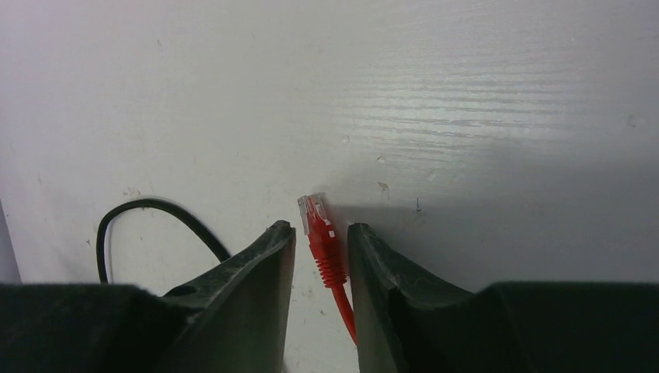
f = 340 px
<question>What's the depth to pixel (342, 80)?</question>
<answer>142 mm</answer>
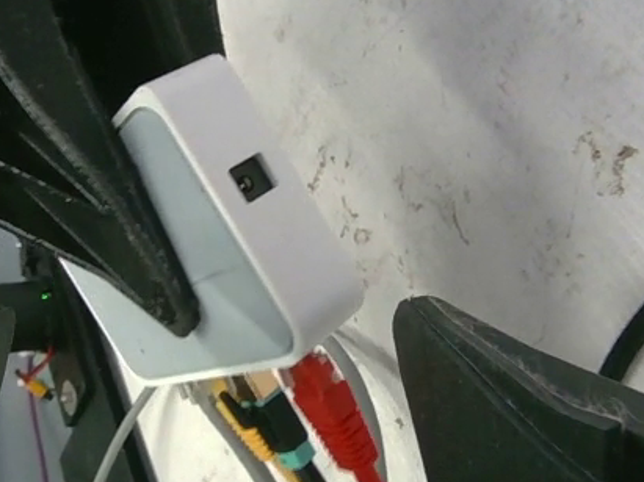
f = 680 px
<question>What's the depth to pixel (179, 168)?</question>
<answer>143 mm</answer>
